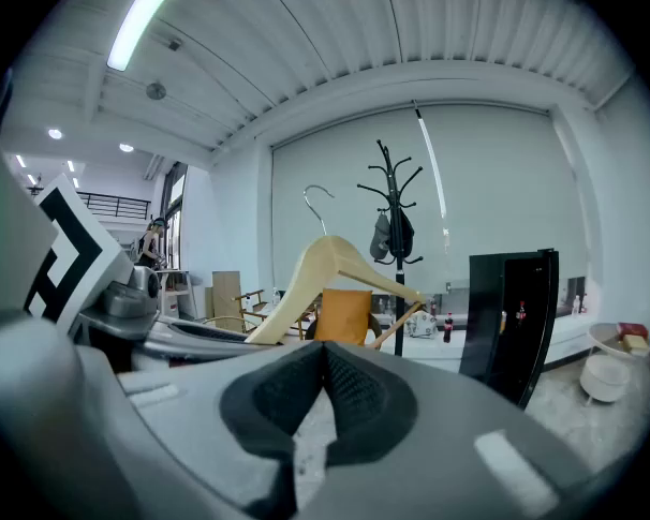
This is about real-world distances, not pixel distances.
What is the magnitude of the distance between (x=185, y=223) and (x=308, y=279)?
3.847 metres

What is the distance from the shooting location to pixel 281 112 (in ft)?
4.881

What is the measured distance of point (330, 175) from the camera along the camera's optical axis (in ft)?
5.083

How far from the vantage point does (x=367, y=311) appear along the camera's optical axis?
1.139 m

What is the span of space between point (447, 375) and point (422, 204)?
1.471 m

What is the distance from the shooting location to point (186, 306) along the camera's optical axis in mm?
2111

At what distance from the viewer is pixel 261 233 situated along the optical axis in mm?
1745

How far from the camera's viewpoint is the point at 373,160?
4.486 ft

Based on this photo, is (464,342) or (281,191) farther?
(281,191)

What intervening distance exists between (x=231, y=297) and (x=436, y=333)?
7.454 feet

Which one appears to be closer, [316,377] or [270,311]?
[316,377]

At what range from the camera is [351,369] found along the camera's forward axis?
77 millimetres

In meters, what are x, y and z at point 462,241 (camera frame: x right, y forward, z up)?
(1.107, 1.069, 0.148)

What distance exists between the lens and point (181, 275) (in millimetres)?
2036

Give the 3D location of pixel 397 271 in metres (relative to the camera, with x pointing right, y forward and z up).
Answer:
(0.412, 0.875, -0.067)

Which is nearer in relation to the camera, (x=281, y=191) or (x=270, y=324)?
(x=270, y=324)

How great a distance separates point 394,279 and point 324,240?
1275 millimetres
